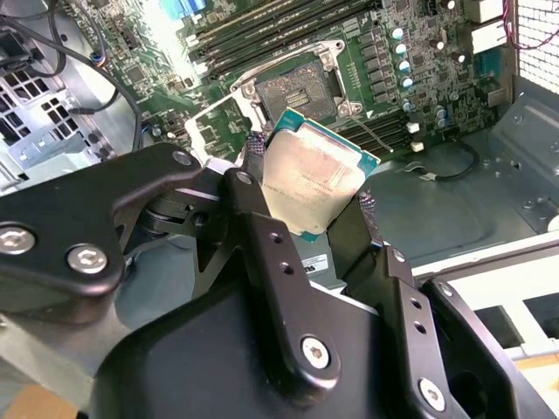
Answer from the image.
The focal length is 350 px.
Operator: Need the closer of the spot at 543,262 and the spot at 179,92 to the camera.
Robot: spot at 543,262
Operator: Need the closer of the spot at 244,257 and the spot at 59,235 to the camera.
Robot: spot at 59,235
Operator: Need the closer of the spot at 335,161 and the spot at 34,162 to the camera.
Robot: spot at 335,161
Operator: Is the spot at 271,125 nearer than 60 cm to the camera or not?
Robot: yes
